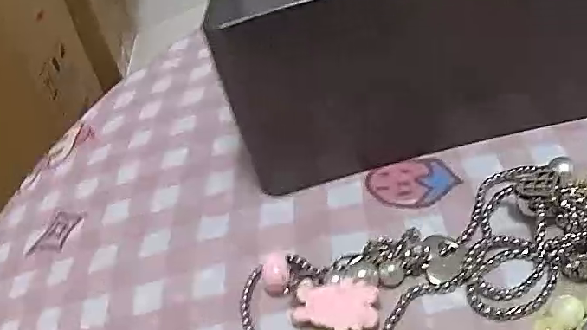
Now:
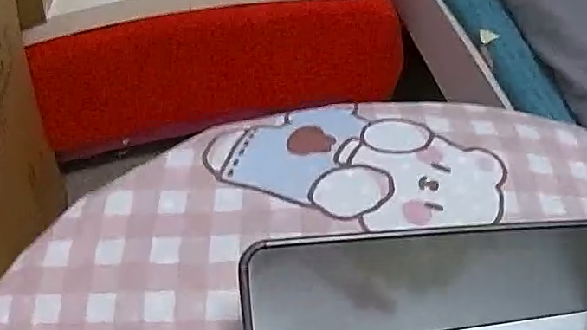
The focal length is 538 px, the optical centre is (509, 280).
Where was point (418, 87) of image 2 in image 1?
hidden
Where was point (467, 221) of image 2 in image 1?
out of view
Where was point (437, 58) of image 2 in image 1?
hidden
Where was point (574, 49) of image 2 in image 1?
out of view
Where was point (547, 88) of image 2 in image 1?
hidden
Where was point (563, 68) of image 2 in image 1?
out of view
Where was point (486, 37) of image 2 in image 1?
out of view
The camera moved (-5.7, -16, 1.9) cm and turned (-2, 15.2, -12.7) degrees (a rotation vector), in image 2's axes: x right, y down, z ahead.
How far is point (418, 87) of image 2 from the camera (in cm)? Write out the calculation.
Match in image 1: hidden, so can't triangulate
Estimated depth ≈ 114.4 cm
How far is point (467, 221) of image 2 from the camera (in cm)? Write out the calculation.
Match in image 1: out of view, so can't triangulate
Estimated depth ≈ 22.5 cm
